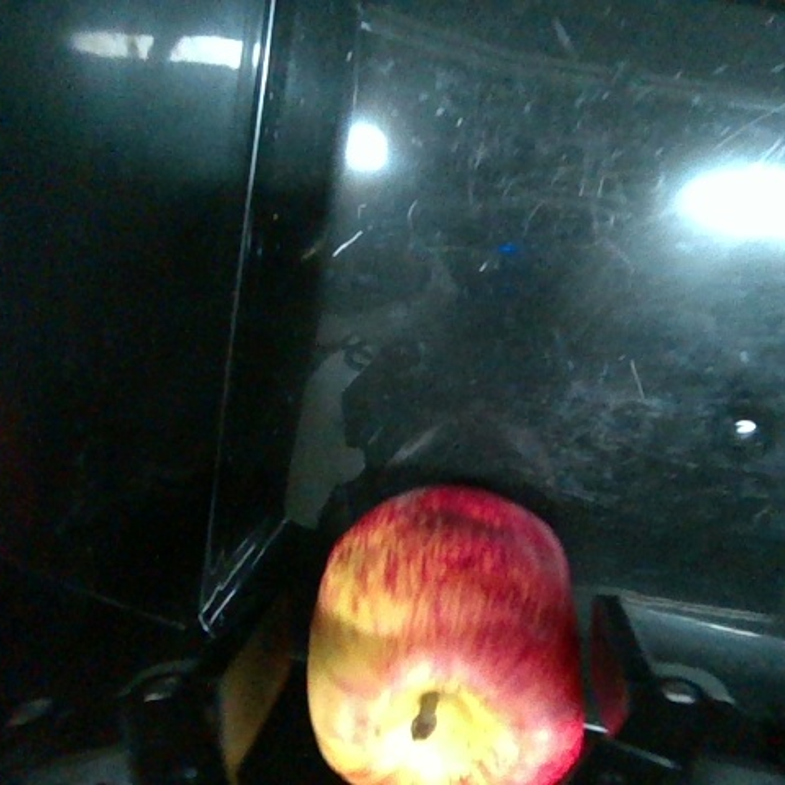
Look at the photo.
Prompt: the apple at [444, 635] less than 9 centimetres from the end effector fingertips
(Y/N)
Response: Y

